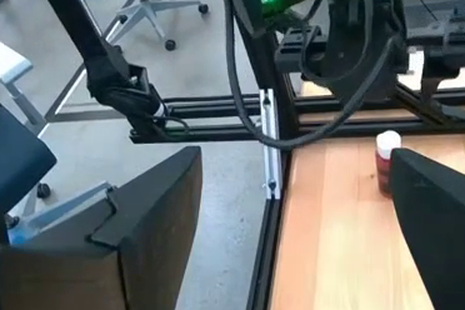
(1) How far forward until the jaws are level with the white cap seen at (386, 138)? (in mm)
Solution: Approximately 324 millimeters.
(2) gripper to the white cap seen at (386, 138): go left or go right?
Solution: Right.
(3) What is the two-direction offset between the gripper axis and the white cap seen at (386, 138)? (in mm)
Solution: 132 millimeters right, then 153 millimeters down.
